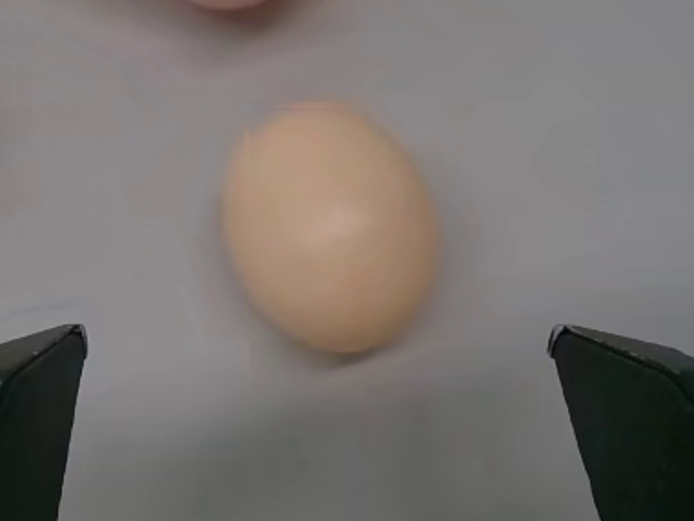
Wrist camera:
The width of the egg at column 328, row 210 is 3.8 centimeters.
